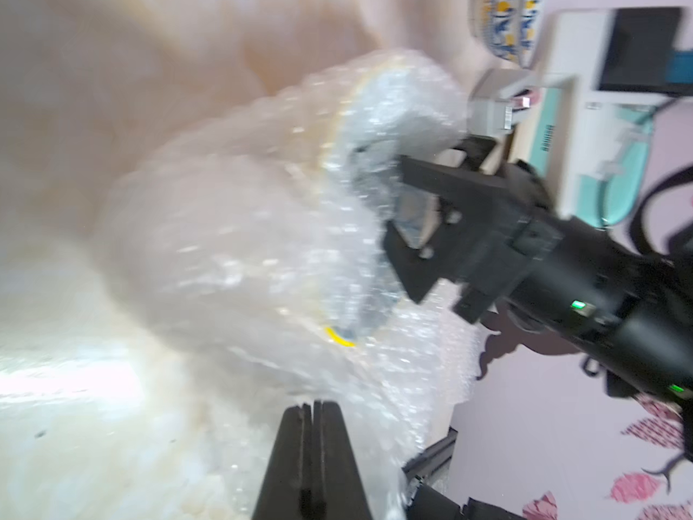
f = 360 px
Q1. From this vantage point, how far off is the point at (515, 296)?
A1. 20.5 cm

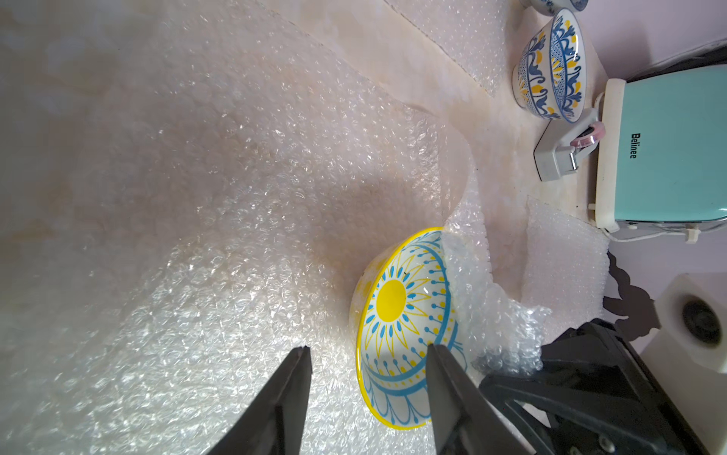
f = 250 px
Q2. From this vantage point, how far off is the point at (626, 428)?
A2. 12.6 cm

